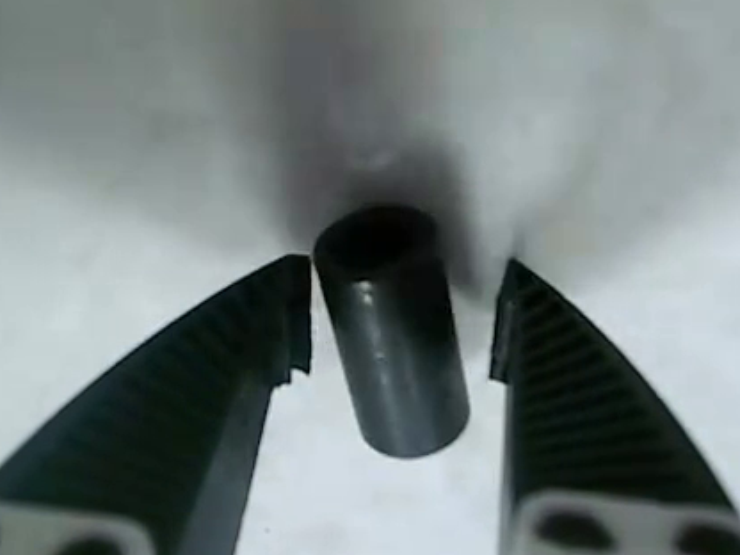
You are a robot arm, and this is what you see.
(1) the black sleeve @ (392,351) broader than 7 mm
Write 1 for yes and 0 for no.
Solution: 1
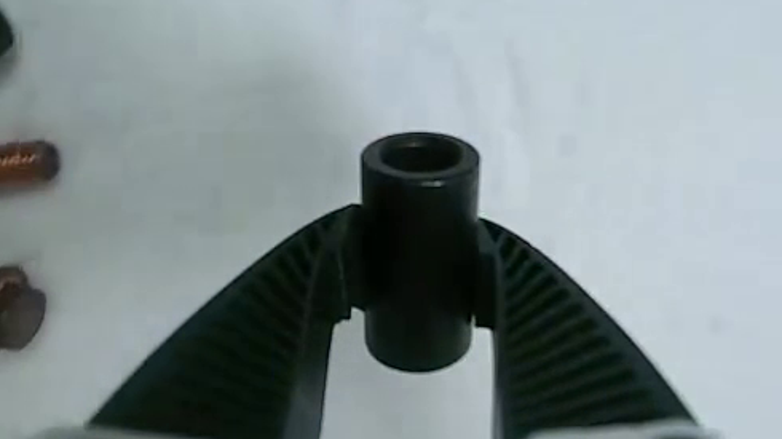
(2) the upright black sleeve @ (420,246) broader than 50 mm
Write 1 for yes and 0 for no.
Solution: 0
